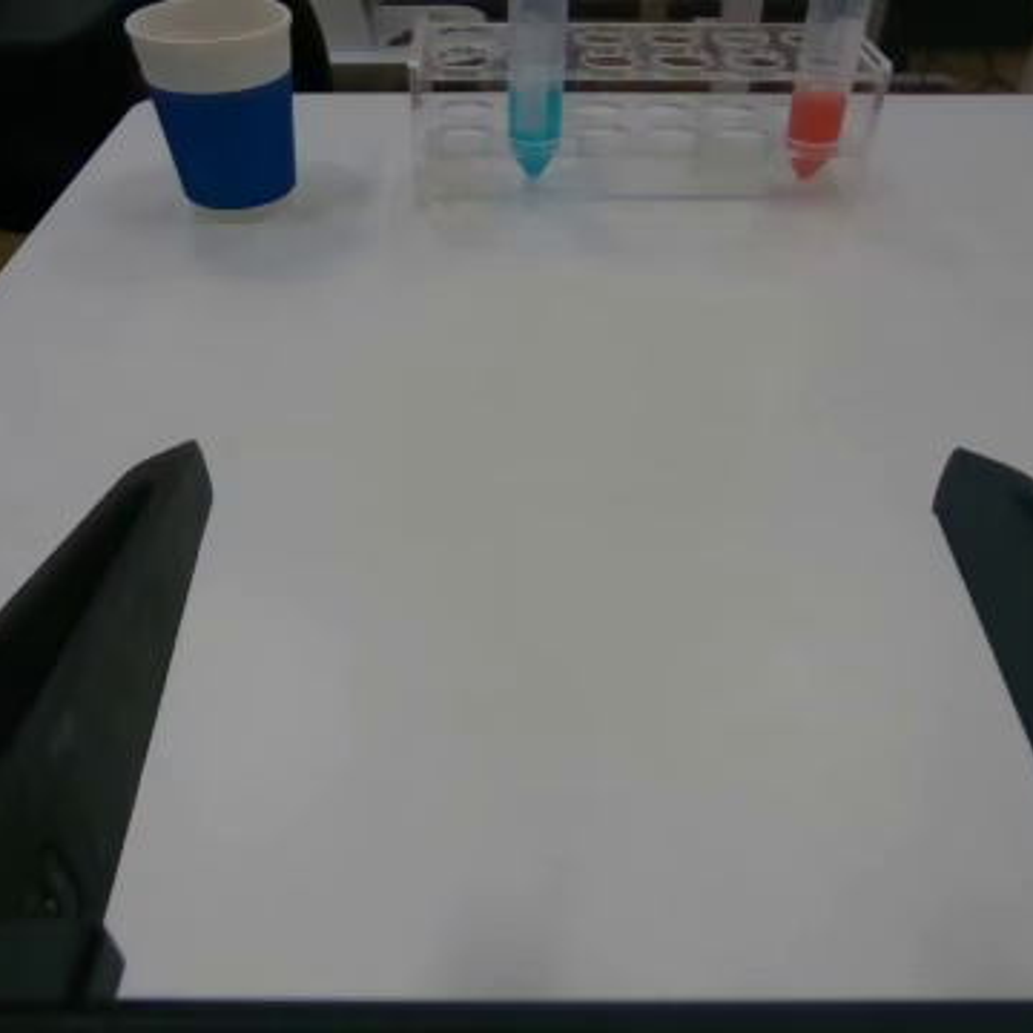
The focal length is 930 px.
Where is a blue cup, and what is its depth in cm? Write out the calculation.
Position in the image: (213, 44)
Edges: (155, 107), (289, 104)
Size in pixels = √((289 - 155)² + (107 - 104)²) = 134 px
Physical size ≈ 6.4 cm
Distance = focal length × physical size / size in pixels = 930 × 6.4 / 134 = 44.4 cm
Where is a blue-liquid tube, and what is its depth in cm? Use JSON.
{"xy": [538, 98], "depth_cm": 46.3}
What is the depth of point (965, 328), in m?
0.410
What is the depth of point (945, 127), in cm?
57.2
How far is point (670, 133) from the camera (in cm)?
54.4
